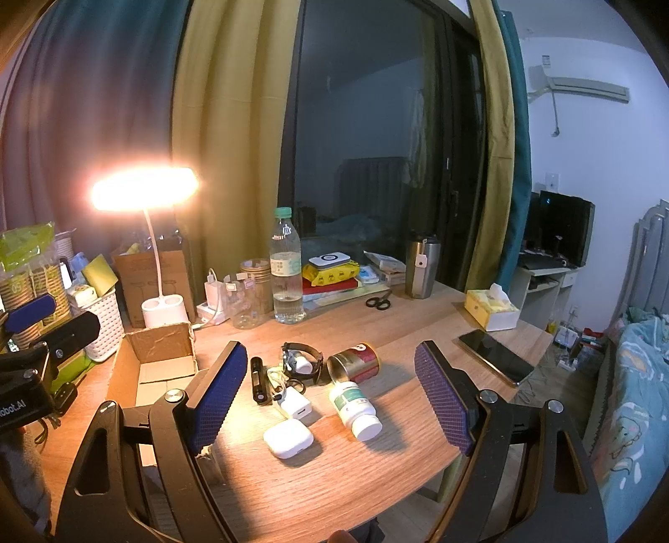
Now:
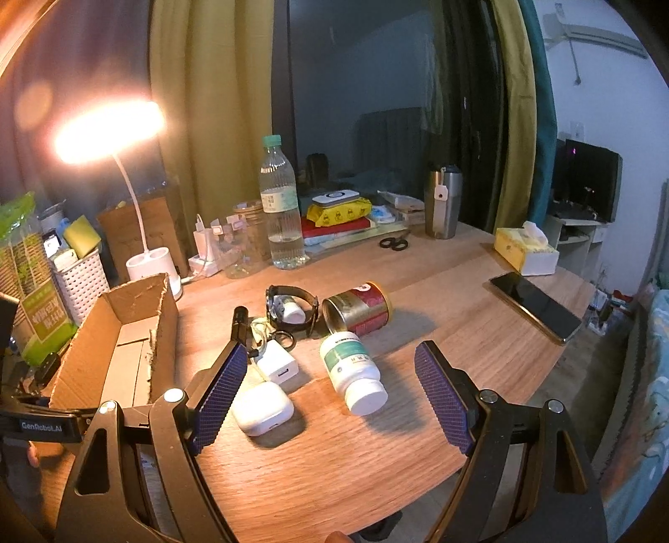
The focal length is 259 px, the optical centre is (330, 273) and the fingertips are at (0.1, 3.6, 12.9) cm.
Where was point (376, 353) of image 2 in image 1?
[369, 397]
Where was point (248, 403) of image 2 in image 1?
[278, 434]
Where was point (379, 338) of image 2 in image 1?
[369, 386]
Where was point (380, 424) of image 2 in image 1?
[376, 447]
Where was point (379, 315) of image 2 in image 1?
[371, 369]
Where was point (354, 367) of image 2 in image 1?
[358, 407]
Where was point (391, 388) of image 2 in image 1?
[382, 421]
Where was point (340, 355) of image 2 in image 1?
[347, 399]
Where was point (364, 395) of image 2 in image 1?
[366, 426]
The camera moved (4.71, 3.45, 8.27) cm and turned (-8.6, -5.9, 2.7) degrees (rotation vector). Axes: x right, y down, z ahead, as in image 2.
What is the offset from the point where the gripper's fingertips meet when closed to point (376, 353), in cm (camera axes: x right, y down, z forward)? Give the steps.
Match in image 1: (369, 397)
Lens distortion: too large to triangulate
Depth ≈ 26.9 cm
Right of the camera ≈ 5.0 cm
Down from the camera ≈ 8.8 cm
From the fingertips = (right, down, depth) − fingertips = (5.0, 8.8, 26.9) − (0.1, 3.6, 12.9) = (4.9, 5.2, 14.0) cm
Is that point where the fingertips would close? no
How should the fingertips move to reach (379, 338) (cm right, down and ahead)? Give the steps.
Match in image 1: (369, 386)
Lens distortion: too large to triangulate
Depth ≈ 28.9 cm
Right of the camera ≈ 5.7 cm
Down from the camera ≈ 7.6 cm
From the fingertips = (right, down, depth) − fingertips = (5.7, 7.6, 28.9) − (0.1, 3.6, 12.9) = (5.6, 4.0, 16.0) cm
Is that point where the fingertips would close? no
